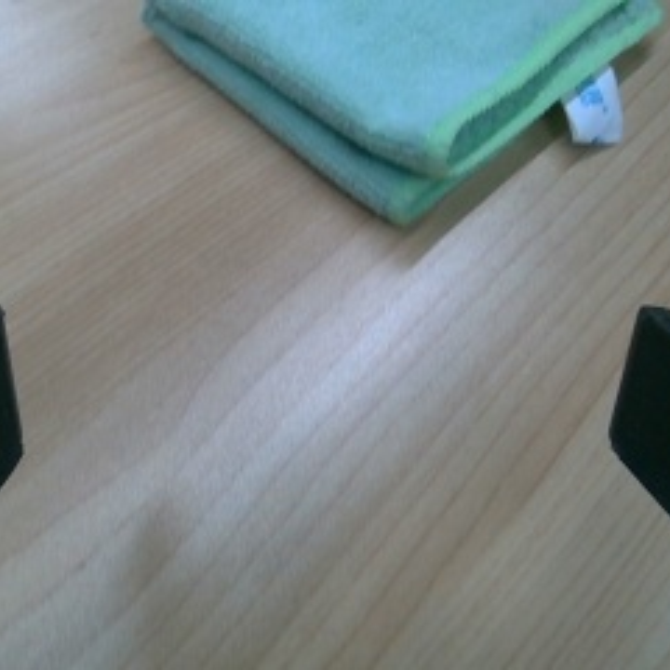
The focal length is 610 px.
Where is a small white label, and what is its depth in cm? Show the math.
Location: (596, 101)
Endpoints: (587, 83), (599, 143)
Apparent size = sqrt((599 - 587)**2 + (143 - 83)**2) = 61 px
Physical size ~ 1.8 cm
Depth = focal length * physical size / apparent size = 610 * 1.8 / 61 = 18.0 cm
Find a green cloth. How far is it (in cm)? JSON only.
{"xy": [392, 85], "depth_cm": 16.6}
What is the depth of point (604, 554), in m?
0.132
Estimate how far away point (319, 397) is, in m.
0.150
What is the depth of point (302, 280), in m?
0.165
